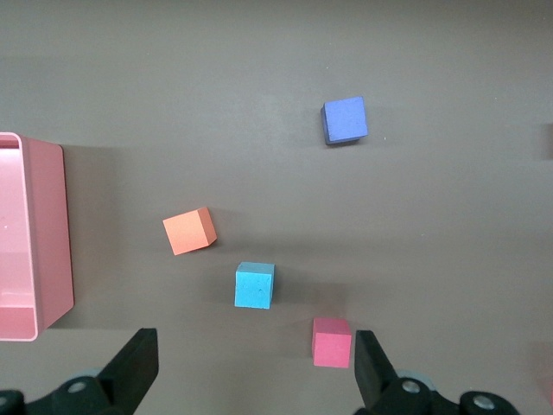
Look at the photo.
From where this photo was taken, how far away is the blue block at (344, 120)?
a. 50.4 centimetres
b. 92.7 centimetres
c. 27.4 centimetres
a.
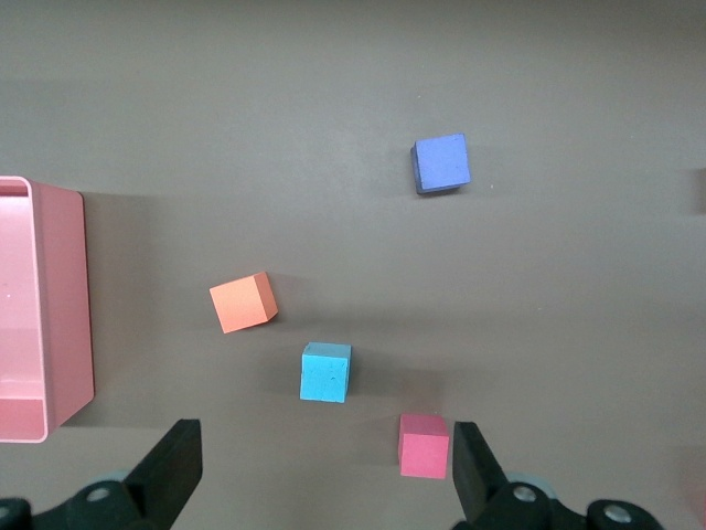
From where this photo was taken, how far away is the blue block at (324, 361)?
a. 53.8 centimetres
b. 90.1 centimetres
a.
